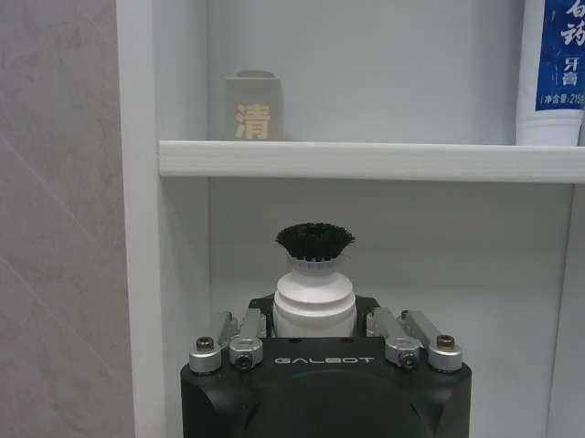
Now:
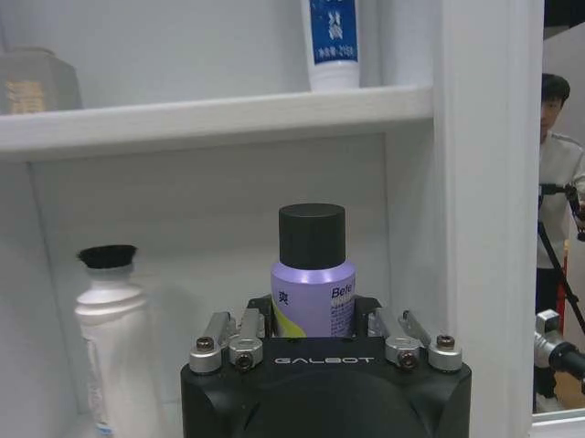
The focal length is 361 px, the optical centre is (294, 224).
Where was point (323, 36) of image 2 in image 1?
[550, 82]
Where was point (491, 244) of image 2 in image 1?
out of view
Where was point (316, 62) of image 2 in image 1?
[538, 109]
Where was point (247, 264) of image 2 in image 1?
[403, 301]
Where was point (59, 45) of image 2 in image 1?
[257, 66]
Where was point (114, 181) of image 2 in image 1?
[285, 202]
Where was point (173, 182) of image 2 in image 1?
[342, 210]
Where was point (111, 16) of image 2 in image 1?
[311, 42]
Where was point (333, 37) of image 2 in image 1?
[565, 84]
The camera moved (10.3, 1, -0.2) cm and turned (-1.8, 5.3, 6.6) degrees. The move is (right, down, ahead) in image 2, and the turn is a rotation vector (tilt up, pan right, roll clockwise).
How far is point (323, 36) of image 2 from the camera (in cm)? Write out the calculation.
Same point in image 1: (550, 82)
Lens distortion: small
Without the rotation = (550, 82) rotated by (1.8, -5.3, -6.6) degrees = (488, 52)
Parallax in x = 488 - 323 = 165 px
Pixels from centre = 488 - 294 = 194 px
Depth = (focal length * move right - pixels from centre * move ahead) / parallax = (361 * 10.3 - 194 * (-0.2)) / 165 = (3718.3 - (-38.8)) / 165 = 3757.1 / 165 = 22.8 cm
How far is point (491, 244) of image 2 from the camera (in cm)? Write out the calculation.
Same point in image 1: out of view, so can't triangulate
Depth ≈ 17.9 cm
